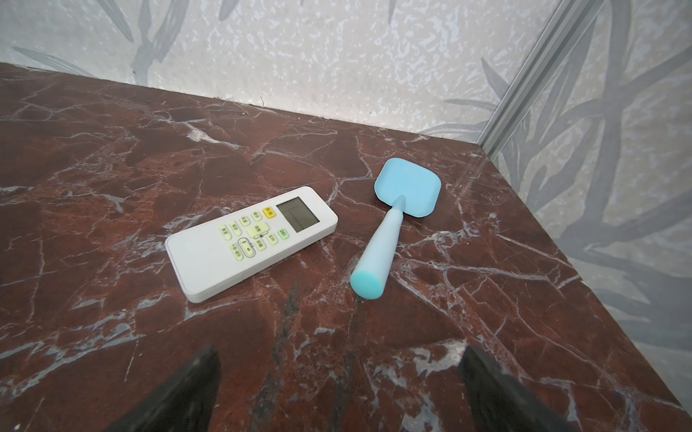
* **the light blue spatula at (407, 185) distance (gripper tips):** 8.9 inches
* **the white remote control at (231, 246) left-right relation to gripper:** left
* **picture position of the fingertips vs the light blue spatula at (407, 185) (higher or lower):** lower
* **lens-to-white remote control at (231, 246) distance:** 7.3 inches
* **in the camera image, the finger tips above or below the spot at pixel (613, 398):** above
